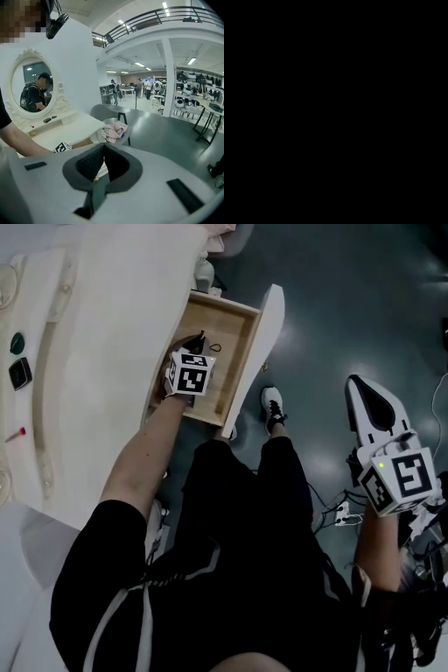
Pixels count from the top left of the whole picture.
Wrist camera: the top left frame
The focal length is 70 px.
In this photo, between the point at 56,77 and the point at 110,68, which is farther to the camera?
the point at 110,68

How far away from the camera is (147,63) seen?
395.1 centimetres

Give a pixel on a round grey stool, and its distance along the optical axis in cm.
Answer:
(101, 113), 101.6 cm

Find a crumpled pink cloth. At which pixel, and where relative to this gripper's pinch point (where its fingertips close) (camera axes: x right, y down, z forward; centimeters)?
(115, 129), offset (7.2, 17.5, 71.2)

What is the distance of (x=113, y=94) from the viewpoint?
3.907 m

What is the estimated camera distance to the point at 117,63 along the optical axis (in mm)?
4055

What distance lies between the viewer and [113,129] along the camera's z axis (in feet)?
2.777

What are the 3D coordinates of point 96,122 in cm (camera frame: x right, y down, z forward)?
(-13.8, 9.7, 57.8)

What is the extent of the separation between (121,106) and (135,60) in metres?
3.175

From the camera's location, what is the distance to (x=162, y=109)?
2820mm

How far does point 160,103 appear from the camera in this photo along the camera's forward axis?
3.507 metres

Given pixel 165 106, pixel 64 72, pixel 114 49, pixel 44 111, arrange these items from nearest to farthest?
pixel 44 111
pixel 64 72
pixel 165 106
pixel 114 49

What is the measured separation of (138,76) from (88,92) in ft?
18.547

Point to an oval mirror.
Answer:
(32,83)

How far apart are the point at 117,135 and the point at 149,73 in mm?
6289

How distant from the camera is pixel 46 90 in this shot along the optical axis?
482mm

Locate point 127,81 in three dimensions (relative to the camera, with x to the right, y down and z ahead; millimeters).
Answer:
(1348, -2636, 5472)

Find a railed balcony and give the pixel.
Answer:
(161, 19)

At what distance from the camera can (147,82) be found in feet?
14.157

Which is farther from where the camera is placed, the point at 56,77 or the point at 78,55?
the point at 78,55

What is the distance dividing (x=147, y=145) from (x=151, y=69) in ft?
20.441

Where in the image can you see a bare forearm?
(22, 142)
